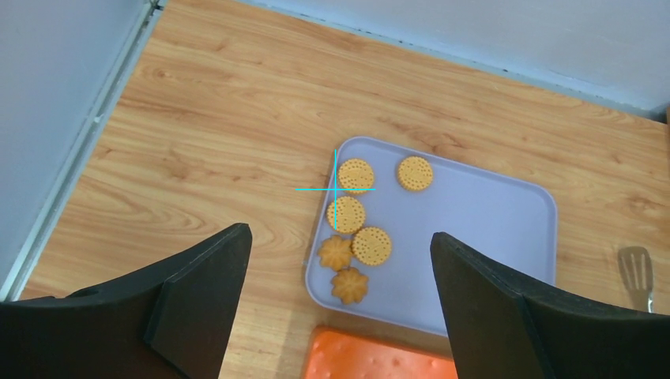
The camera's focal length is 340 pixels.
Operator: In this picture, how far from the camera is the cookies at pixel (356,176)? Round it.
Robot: 17 inches
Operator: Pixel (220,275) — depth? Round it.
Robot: 5 inches
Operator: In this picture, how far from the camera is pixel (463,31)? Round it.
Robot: 20 inches
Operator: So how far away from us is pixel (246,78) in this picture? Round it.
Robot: 19 inches
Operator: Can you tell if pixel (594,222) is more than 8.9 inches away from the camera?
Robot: yes
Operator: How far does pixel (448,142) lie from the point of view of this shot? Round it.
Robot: 19 inches
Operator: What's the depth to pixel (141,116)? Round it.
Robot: 17 inches
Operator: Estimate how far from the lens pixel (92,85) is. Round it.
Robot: 18 inches
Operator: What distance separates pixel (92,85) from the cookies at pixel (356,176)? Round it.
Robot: 15 inches
